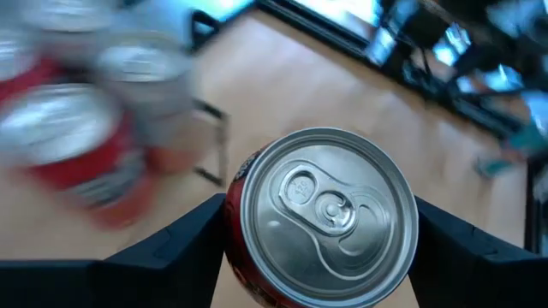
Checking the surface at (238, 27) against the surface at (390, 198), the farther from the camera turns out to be the surface at (238, 27).
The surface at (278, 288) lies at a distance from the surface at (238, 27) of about 65.6 cm.
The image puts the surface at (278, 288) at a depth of 7.4 cm.
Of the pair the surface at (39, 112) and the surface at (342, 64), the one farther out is the surface at (342, 64).
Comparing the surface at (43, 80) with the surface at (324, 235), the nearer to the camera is the surface at (324, 235).
